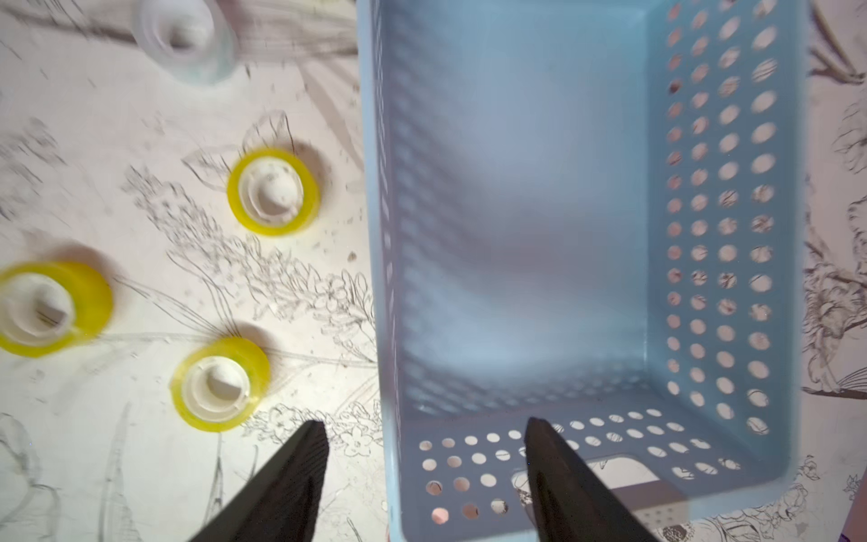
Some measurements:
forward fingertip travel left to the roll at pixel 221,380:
8 cm
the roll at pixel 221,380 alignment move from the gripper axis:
13 cm to the left and 6 cm down
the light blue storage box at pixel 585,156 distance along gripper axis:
17 cm
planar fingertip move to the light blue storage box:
11 cm to the right and 6 cm up
